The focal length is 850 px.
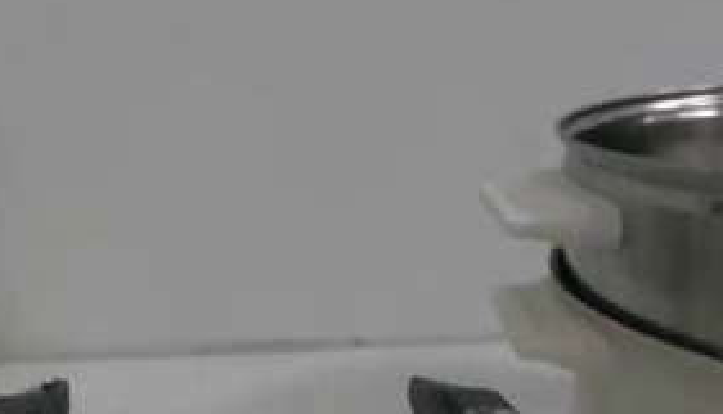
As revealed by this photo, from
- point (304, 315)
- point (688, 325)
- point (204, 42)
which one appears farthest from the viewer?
point (304, 315)

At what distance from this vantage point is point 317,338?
0.738 metres

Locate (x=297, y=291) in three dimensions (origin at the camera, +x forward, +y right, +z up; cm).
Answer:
(72.7, -5.7, -7.2)

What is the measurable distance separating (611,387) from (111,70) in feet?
1.488

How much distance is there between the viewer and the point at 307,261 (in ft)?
2.367

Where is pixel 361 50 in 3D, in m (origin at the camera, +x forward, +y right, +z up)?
(0.684, -0.002, 0.125)

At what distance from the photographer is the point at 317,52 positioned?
0.681 metres

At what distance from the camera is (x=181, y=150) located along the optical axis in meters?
0.687

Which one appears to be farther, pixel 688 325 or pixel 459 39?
pixel 459 39

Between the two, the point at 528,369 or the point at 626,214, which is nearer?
the point at 626,214

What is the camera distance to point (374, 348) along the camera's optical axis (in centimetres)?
73.2

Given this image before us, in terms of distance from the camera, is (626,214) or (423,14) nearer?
(626,214)

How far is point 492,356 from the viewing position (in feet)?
2.335

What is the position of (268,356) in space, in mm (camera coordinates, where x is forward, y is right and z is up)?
(715, -80, -126)

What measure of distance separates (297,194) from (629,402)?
1.228ft

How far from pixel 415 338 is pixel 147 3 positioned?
35.9cm

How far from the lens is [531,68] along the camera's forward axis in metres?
0.702

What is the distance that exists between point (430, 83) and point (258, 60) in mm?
139

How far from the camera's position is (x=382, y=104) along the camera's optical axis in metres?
0.696

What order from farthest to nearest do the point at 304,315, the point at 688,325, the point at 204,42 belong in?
the point at 304,315 → the point at 204,42 → the point at 688,325

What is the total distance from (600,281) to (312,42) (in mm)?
358

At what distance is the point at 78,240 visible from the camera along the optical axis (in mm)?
696

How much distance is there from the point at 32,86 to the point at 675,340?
0.518m
